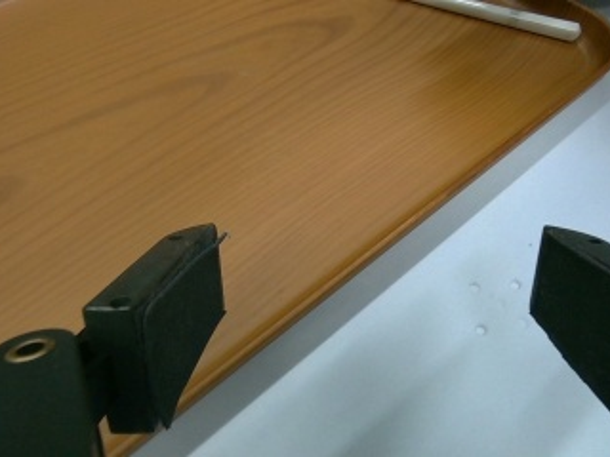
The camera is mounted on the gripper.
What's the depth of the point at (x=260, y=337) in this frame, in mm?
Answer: About 130 millimetres from the camera.
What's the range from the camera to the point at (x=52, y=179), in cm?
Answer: It's 18 centimetres away.
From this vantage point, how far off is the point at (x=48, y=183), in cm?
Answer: Roughly 18 centimetres from the viewpoint.
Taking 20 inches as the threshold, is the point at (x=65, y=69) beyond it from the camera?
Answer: no
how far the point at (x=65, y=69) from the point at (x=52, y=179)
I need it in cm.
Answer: About 7 centimetres apart.
